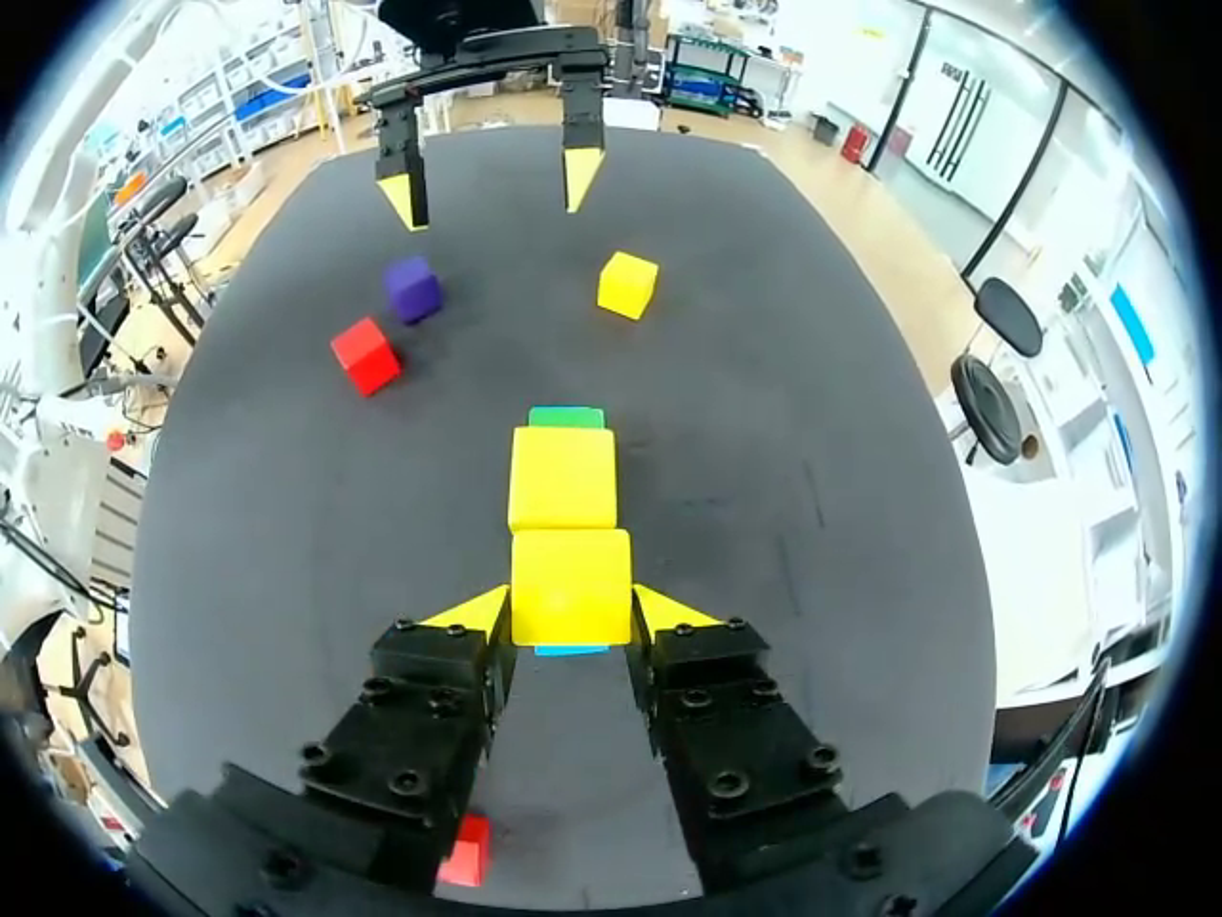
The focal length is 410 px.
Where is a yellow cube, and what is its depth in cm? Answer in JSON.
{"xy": [569, 581], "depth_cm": 9.6}
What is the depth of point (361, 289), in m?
0.267
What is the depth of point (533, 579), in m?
0.096
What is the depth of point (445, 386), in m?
0.230
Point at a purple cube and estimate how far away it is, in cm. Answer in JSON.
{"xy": [413, 287], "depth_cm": 23.1}
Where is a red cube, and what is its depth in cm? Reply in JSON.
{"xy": [367, 358], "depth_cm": 20.4}
